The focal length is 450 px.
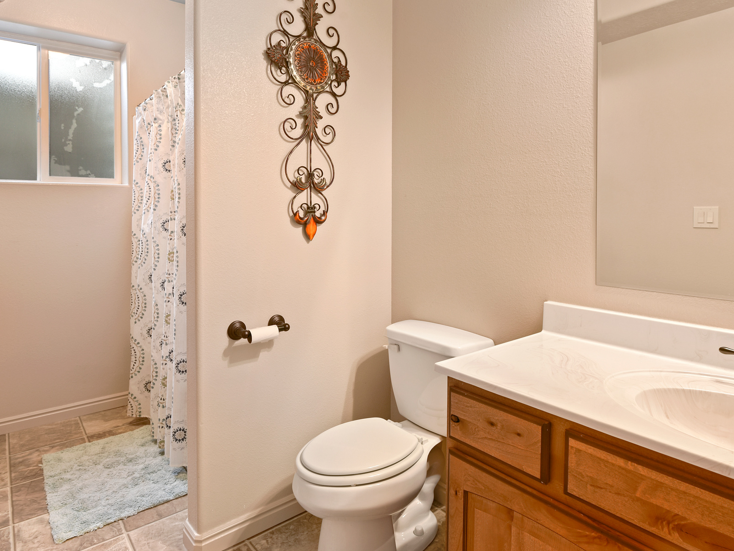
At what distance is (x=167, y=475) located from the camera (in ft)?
7.27

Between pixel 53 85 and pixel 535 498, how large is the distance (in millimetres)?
3329

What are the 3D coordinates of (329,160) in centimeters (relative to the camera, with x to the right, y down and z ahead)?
(-16, -48, 190)

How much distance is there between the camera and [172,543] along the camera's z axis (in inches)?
68.8

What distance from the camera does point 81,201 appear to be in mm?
2770

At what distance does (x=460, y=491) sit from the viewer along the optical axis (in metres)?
1.15

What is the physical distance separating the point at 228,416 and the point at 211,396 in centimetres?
11

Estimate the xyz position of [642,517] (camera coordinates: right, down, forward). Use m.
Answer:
(0.49, 0.43, 0.81)

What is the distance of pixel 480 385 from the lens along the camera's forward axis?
42.9 inches

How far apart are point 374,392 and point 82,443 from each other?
1.68 m

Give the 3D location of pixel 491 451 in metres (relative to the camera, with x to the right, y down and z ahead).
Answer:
(0.30, 0.42, 1.07)

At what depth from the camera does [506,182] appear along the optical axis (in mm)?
1639

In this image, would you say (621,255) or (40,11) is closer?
(621,255)

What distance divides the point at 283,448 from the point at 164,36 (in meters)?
2.68

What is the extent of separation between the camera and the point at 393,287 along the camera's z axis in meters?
2.17

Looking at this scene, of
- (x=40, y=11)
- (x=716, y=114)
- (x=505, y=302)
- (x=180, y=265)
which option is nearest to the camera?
(x=716, y=114)

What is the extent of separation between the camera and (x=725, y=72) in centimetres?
115

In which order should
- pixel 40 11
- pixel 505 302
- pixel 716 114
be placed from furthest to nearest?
1. pixel 40 11
2. pixel 505 302
3. pixel 716 114

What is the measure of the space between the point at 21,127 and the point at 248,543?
8.70 ft

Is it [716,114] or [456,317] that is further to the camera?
[456,317]

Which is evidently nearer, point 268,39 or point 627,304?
point 627,304

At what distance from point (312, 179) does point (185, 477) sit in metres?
1.56

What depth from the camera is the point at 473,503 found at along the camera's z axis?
1119 millimetres
